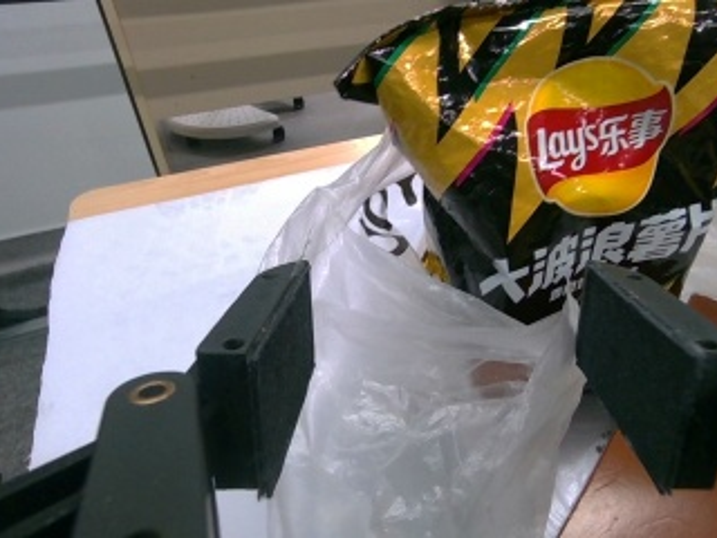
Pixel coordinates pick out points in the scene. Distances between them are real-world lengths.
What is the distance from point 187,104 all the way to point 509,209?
139.1cm

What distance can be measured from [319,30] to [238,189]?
1111 mm

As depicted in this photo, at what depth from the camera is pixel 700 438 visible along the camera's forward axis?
67 mm

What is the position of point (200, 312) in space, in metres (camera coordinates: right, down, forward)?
(-0.104, 0.029, 0.332)

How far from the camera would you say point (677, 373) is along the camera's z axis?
0.068 meters

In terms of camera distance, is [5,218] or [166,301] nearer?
[166,301]

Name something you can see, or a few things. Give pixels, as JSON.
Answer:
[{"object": "crumpled film", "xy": [415, 393]}]

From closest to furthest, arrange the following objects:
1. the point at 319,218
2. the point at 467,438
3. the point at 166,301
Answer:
the point at 467,438
the point at 319,218
the point at 166,301

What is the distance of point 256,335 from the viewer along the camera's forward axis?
7.5cm

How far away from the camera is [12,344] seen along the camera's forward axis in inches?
45.46

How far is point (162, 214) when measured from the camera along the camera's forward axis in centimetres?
43.2

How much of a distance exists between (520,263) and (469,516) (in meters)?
0.103

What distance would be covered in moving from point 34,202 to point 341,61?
923mm

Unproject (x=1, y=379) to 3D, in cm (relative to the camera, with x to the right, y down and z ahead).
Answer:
(-74.8, 23.4, 107.8)

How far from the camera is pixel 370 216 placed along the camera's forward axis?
273mm

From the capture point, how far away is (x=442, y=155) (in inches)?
6.31

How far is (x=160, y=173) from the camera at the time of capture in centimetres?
143.0

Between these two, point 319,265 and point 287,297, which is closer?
point 287,297
